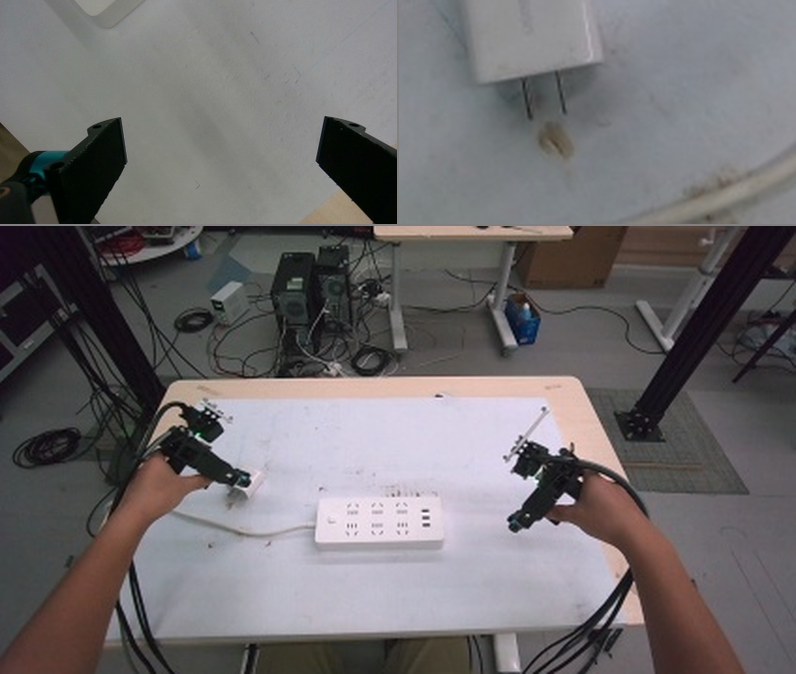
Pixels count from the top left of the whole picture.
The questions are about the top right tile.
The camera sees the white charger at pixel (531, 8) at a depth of 173 mm.
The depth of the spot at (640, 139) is 203 mm.
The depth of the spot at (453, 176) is 202 mm.
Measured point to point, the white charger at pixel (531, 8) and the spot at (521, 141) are 56 mm apart.
